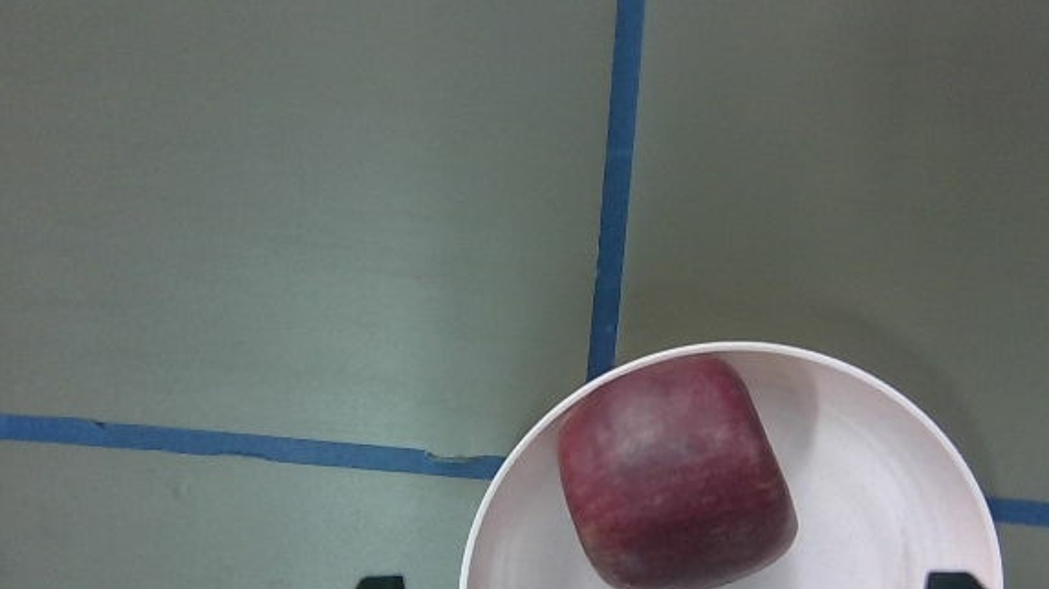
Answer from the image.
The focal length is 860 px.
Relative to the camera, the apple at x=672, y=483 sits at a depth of 24.9 cm.
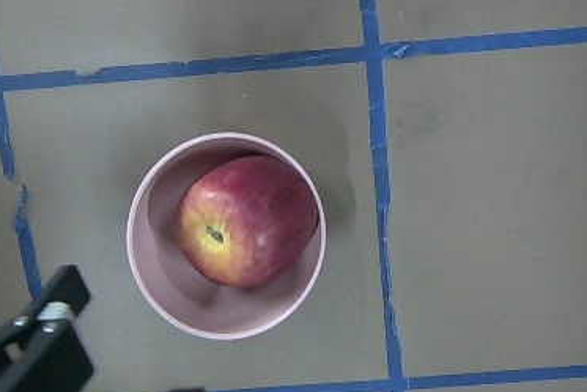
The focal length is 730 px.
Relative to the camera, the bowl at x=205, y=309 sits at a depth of 47.0 cm.
